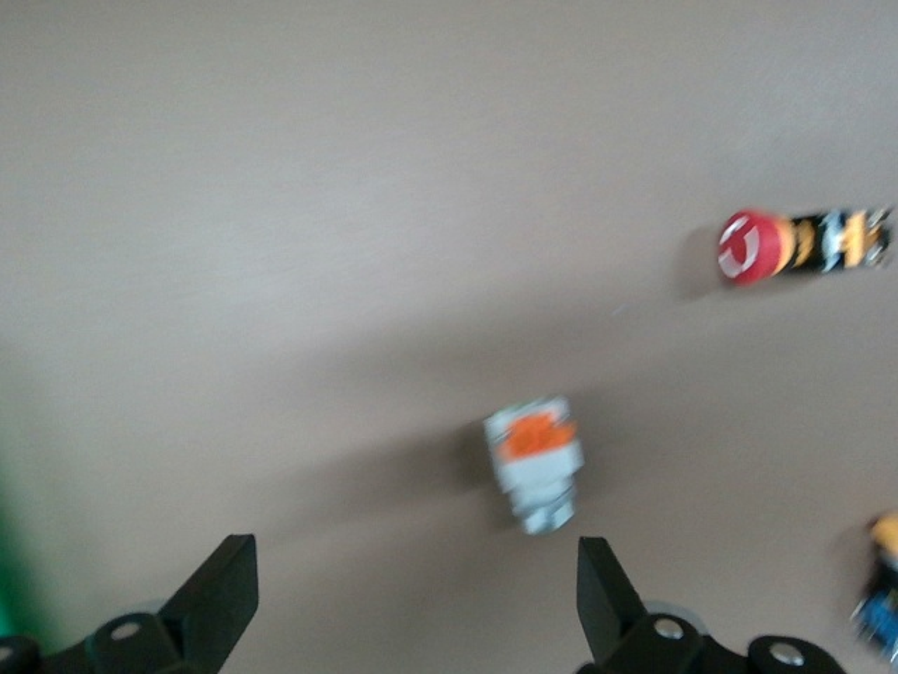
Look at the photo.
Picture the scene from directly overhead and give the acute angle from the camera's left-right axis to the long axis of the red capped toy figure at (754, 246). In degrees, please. 8°
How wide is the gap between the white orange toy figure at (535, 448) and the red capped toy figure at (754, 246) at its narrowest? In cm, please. 10.8 cm
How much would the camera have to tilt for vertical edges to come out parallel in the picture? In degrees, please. 83°
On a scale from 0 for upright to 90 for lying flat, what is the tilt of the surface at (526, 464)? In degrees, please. 84°
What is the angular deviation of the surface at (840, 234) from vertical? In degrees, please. 83°
